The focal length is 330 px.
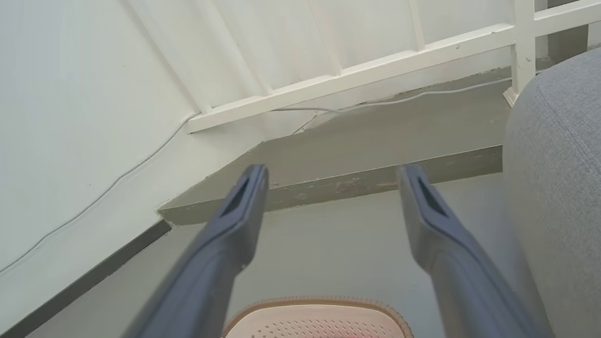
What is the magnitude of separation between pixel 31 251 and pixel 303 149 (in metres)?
0.731

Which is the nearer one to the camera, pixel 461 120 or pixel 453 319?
pixel 453 319

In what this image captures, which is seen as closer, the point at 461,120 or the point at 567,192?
the point at 567,192

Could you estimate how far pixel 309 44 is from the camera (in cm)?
93.8

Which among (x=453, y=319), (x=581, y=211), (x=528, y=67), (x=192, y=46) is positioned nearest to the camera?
(x=453, y=319)

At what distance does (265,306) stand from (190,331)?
1.513 feet

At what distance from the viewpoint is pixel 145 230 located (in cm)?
97.5

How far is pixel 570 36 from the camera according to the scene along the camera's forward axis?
685 mm

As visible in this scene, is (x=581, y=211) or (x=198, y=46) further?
(x=198, y=46)

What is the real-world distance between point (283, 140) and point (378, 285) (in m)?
0.549

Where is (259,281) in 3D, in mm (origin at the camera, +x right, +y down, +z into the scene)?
(-84, 239, 707)

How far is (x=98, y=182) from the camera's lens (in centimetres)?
86.0

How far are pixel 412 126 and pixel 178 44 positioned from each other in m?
0.630

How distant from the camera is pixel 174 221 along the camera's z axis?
3.238 ft

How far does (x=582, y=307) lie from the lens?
0.776 feet

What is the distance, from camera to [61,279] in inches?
35.61

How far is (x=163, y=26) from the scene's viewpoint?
795 millimetres

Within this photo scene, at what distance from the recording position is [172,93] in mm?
872

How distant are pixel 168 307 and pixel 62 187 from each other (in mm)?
942

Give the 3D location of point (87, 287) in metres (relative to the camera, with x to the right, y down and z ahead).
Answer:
(-0.590, 0.330, 0.942)

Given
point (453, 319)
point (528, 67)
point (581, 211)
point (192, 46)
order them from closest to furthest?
point (453, 319) < point (581, 211) < point (528, 67) < point (192, 46)

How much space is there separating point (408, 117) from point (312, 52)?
35.3 centimetres

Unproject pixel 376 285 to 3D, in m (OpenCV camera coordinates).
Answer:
(0.137, 0.207, 0.583)
